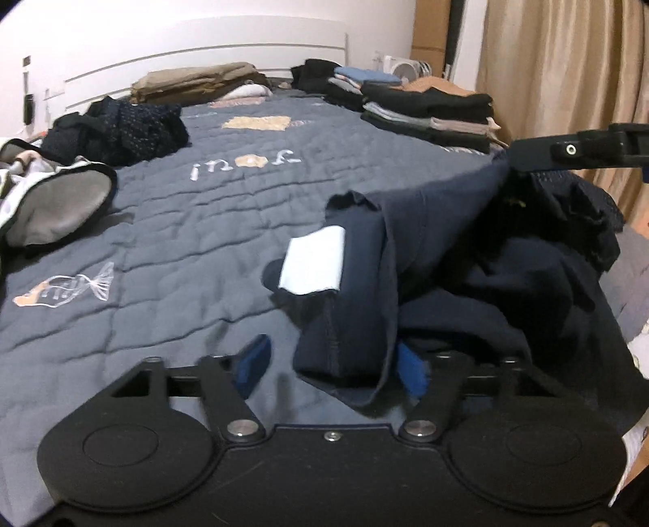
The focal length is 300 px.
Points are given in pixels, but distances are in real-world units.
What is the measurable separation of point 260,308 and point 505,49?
176.9 centimetres

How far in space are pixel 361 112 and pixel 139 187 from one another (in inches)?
33.34

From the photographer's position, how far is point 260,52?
1.337m

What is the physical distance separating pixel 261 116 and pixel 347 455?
1.004 meters

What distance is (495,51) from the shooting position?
1.168m

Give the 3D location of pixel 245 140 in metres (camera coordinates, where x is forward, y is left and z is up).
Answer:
(0.618, 0.195, 0.285)

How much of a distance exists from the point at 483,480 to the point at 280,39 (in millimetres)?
1878

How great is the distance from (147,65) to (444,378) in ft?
5.877

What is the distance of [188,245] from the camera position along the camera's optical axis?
0.947ft

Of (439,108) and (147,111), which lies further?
(439,108)

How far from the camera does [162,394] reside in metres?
0.071

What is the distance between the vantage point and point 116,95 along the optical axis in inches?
43.07

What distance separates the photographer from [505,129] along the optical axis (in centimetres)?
133.8

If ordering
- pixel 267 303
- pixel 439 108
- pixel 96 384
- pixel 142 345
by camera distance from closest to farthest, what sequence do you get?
pixel 96 384 < pixel 142 345 < pixel 267 303 < pixel 439 108

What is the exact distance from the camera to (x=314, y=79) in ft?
4.451

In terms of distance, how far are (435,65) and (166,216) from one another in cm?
192.7

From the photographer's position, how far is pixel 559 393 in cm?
6.4

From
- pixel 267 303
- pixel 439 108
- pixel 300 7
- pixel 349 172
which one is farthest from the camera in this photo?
pixel 300 7

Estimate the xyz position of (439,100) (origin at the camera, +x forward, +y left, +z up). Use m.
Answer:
(0.651, -0.269, 0.424)

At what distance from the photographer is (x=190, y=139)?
0.633 metres

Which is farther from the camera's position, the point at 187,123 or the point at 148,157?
the point at 187,123

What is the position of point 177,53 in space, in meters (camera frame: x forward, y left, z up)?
(1.139, 0.810, 1.124)
